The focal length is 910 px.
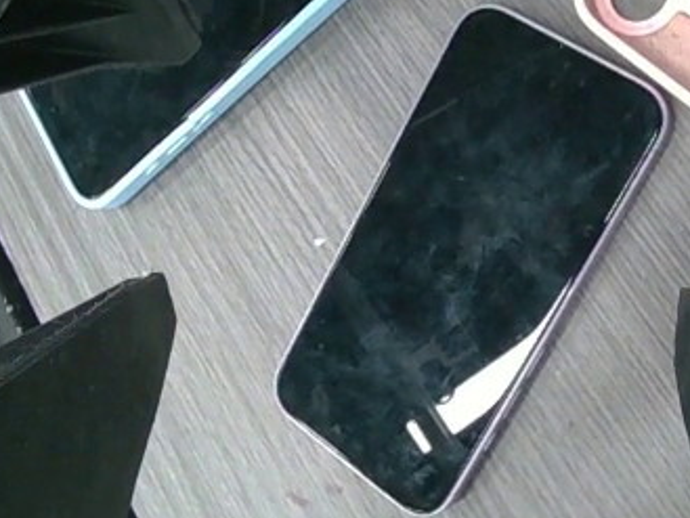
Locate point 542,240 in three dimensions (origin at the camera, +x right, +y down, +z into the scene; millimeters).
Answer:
(57, -6, 256)

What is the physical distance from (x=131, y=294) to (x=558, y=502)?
0.566 feet

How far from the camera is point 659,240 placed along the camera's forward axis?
9.68 inches

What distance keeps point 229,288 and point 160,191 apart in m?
0.047

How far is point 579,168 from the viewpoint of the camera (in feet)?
0.819

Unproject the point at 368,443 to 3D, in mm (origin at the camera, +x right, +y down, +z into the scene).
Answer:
(8, 57, 288)

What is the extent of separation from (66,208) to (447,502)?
0.191 m

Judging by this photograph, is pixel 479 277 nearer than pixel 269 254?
Yes

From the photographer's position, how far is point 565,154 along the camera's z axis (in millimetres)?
251

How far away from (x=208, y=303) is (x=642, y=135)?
0.545 ft

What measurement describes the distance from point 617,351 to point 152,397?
151mm

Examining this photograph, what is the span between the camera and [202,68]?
31.3 centimetres

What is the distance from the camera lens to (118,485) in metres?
0.135

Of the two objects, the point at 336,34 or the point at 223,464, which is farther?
the point at 223,464

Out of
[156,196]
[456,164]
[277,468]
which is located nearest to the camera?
[456,164]

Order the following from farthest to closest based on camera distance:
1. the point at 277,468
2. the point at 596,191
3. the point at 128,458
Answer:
the point at 277,468 → the point at 596,191 → the point at 128,458

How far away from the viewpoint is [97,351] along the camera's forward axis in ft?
0.411

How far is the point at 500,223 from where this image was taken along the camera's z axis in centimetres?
26.2

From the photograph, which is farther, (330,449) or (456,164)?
(330,449)

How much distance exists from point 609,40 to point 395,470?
0.471ft

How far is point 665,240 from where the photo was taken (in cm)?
24.5

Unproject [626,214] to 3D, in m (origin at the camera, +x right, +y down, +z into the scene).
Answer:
(0.080, -0.013, 0.250)

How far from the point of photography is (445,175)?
10.65 inches
